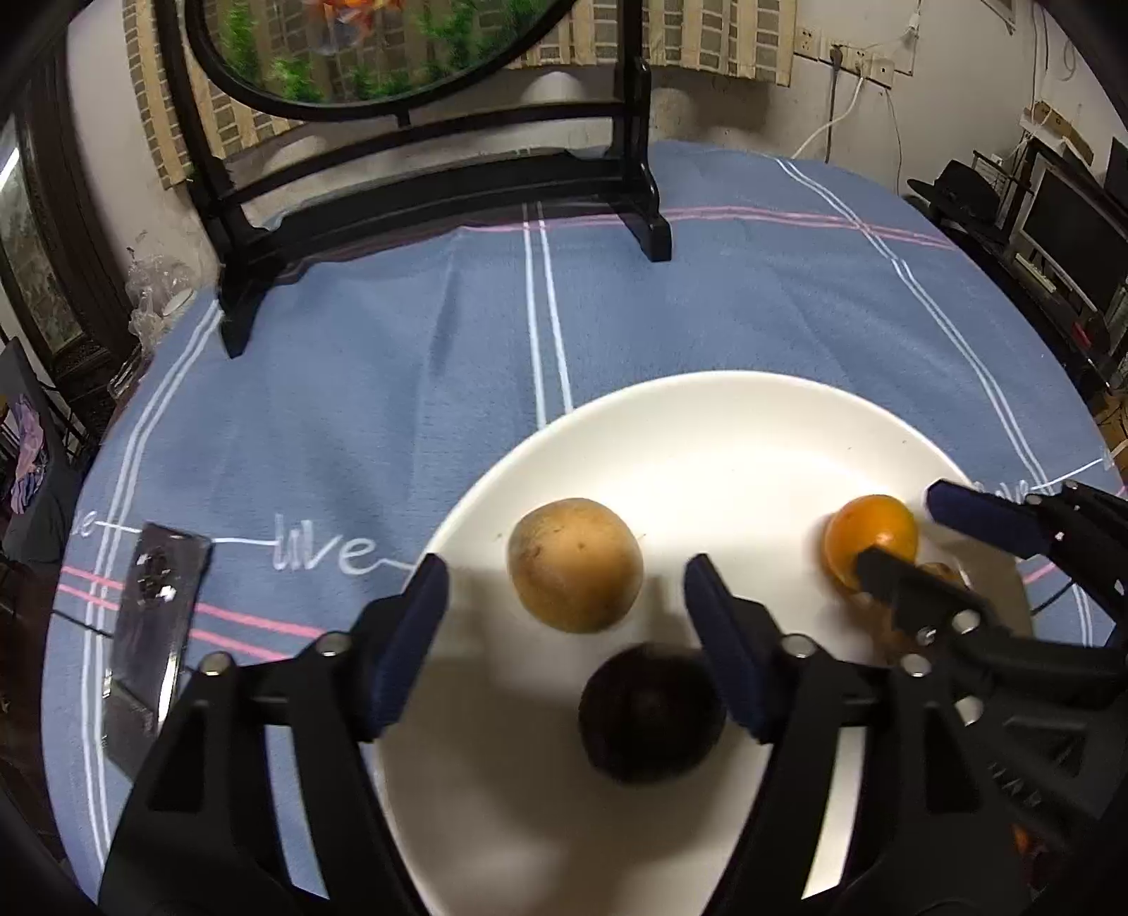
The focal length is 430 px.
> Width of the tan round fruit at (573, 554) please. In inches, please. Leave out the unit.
1.6
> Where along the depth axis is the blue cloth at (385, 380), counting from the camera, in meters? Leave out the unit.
0.215
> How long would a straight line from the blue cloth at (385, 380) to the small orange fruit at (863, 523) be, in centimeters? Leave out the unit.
22.8
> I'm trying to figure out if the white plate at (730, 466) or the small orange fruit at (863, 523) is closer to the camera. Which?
small orange fruit
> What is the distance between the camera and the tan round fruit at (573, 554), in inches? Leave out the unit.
4.9
